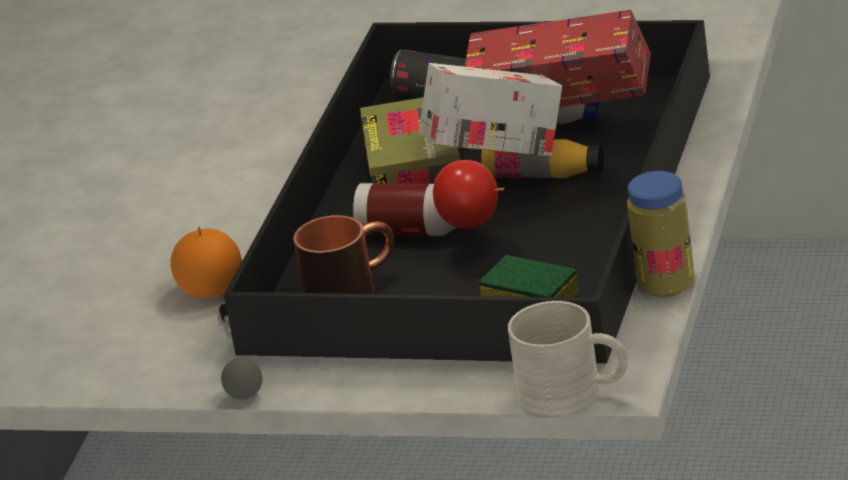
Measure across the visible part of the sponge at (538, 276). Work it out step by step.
Actual size: about 9.6 cm
Edges: (485, 275), (576, 277)
Size in the image = sqrt((576 - 485)^2 + (277 - 275)^2) = 91 px
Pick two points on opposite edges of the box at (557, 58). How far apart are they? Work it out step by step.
Actual size: about 9.6 cm
Edges: (552, 21), (564, 106)
Size in the image = sqrt((564 - 552)^2 + (106 - 21)^2) = 86 px
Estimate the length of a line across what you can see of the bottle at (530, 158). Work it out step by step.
Actual size: about 13.6 cm
Edges: (482, 158), (603, 158)
Size in the image = 603 - 482 = 121 px
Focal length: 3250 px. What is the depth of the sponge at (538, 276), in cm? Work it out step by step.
Distance = focal length * actual size / size in the image = 3250 * 9.6 / 91 = 342.9 cm
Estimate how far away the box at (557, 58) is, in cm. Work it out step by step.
Distance = focal length * actual size / size in the image = 3250 * 9.6 / 86 = 362.8 cm
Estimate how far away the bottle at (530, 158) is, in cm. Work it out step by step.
Distance = focal length * actual size / size in the image = 3250 * 13.6 / 121 = 365.3 cm
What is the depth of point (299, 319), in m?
3.365
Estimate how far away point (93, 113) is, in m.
3.925
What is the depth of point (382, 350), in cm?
335.9
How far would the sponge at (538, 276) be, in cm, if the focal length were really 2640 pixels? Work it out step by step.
Distance = focal length * actual size / size in the image = 2640 * 9.6 / 91 = 278.5 cm
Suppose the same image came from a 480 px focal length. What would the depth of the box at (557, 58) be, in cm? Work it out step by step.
Distance = focal length * actual size / size in the image = 480 * 9.6 / 86 = 53.6 cm
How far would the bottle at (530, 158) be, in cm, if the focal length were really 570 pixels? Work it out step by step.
Distance = focal length * actual size / size in the image = 570 * 13.6 / 121 = 64.1 cm
